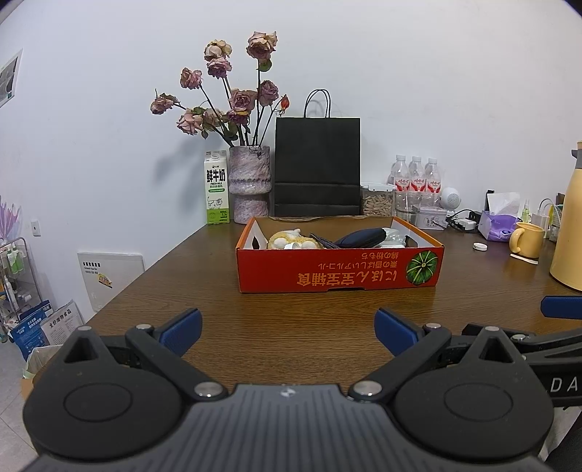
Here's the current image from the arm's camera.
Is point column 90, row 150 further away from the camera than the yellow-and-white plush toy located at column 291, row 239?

yep

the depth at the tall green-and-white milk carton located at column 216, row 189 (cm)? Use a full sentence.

Along the camera's viewing axis, the tall green-and-white milk carton located at column 216, row 189 is 82.4cm out.

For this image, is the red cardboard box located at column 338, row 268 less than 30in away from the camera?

yep

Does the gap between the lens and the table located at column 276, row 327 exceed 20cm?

yep

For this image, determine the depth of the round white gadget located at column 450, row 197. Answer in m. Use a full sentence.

The distance from the camera to the round white gadget located at column 450, row 197 is 0.807m.

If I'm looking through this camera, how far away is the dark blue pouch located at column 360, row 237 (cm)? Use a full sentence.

Seen from the camera, the dark blue pouch located at column 360, row 237 lies at a depth of 45.2cm.

